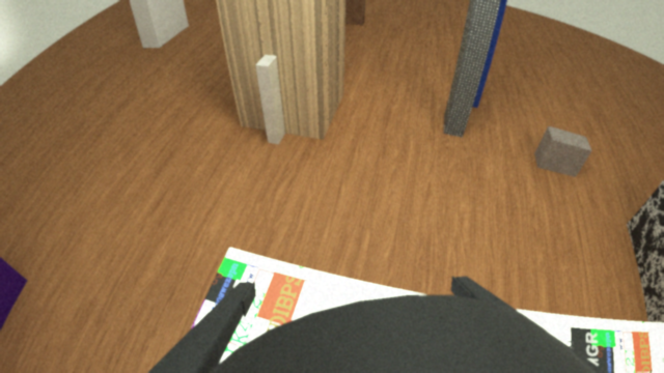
Operator: Which sits in front relative to the camera, the spot at pixel (73,176) or the spot at pixel (297,255)?
Robot: The spot at pixel (297,255).
Operator: What is the depth value of the spot at pixel (576,109)?
Robot: Around 2.01 meters.
Operator: Which of these is closer to the viewer: the spot at pixel (547,319) or the spot at pixel (291,12)?
Robot: The spot at pixel (547,319).
Operator: camera to the spot at pixel (62,301) longer than camera to the spot at pixel (288,275)? Answer yes or no.
Robot: Yes.
